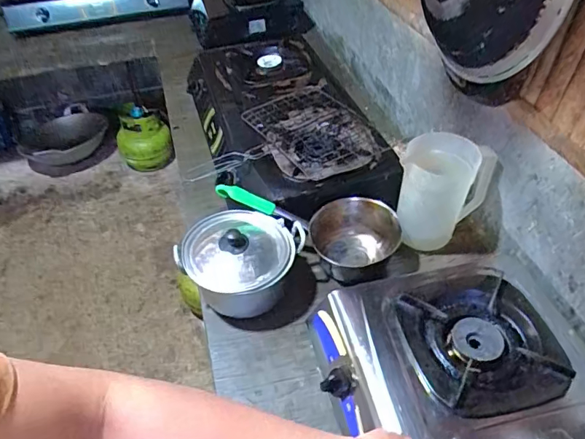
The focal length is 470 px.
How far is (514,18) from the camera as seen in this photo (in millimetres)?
719

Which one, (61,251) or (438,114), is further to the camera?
(61,251)

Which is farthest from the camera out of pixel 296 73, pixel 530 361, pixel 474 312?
pixel 296 73

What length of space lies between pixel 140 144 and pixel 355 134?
132.4 cm

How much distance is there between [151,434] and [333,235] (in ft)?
2.317

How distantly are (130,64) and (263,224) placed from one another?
4.383 feet

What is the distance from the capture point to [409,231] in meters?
1.004

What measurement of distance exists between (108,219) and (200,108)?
87.4 cm

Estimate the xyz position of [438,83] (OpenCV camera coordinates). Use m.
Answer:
(0.331, -0.309, 1.089)

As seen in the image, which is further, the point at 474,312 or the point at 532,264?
the point at 532,264

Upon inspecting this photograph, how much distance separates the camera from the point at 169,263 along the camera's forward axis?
190.3 cm

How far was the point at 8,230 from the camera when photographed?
6.393 ft

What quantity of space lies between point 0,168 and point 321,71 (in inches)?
71.82

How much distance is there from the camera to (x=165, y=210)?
6.530ft

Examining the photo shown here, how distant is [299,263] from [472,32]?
526mm

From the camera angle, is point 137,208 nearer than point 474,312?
No

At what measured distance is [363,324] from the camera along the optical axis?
2.445 ft

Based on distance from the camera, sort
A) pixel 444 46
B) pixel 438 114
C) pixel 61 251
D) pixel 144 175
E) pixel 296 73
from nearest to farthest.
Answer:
1. pixel 444 46
2. pixel 438 114
3. pixel 296 73
4. pixel 61 251
5. pixel 144 175

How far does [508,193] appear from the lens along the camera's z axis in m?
0.928

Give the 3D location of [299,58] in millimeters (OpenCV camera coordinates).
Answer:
(19, -447, 1308)

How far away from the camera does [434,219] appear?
38.05 inches

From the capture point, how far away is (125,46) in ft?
6.005

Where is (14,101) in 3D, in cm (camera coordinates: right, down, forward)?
(-140.8, -59.7, 228.9)
